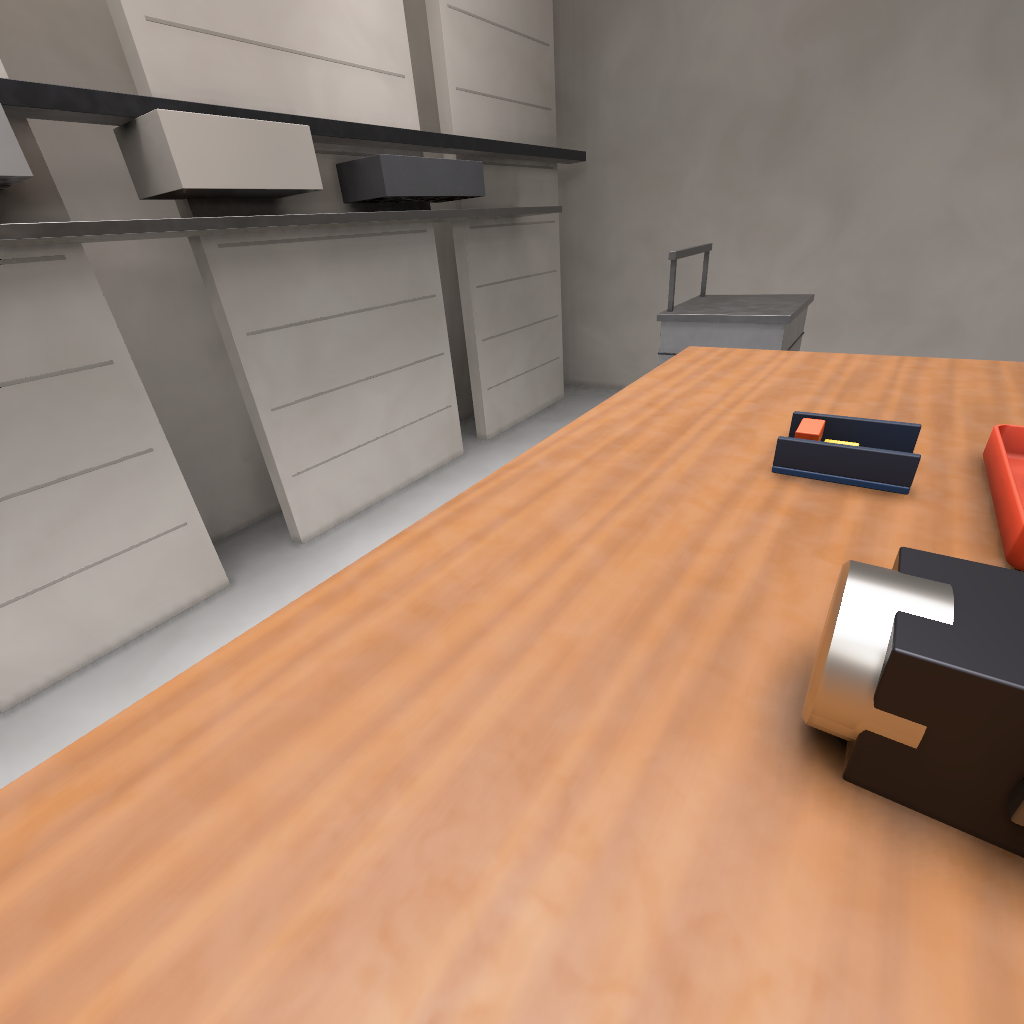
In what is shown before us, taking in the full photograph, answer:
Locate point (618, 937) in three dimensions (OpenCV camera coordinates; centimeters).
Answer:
(5.3, 21.2, 25.1)

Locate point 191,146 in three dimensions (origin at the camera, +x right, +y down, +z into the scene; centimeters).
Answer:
(-85.1, -97.1, 133.6)

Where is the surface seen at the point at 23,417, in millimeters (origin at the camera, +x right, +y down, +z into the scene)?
(-1330, -257, 1369)

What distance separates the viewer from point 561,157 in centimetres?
286.4

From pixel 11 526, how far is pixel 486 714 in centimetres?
171.7

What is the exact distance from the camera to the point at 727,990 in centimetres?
23.1

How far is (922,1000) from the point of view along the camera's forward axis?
223 mm

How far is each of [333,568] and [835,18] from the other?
341.0 centimetres

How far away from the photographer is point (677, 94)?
2.84m

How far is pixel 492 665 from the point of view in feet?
1.36

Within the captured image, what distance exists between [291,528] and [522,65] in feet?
8.69

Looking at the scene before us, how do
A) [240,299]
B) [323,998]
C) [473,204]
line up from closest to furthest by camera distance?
1. [323,998]
2. [240,299]
3. [473,204]

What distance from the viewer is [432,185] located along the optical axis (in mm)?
2014

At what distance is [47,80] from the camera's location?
1531 millimetres

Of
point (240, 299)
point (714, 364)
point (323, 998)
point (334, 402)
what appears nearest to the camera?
point (323, 998)

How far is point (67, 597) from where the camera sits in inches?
60.59

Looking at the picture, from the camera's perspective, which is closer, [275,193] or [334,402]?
[275,193]

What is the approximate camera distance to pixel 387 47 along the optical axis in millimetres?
1992

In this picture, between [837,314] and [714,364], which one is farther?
[837,314]

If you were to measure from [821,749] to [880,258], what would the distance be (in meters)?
3.26

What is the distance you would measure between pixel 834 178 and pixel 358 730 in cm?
344.1

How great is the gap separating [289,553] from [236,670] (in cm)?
183.3

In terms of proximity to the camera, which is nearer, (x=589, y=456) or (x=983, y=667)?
(x=983, y=667)
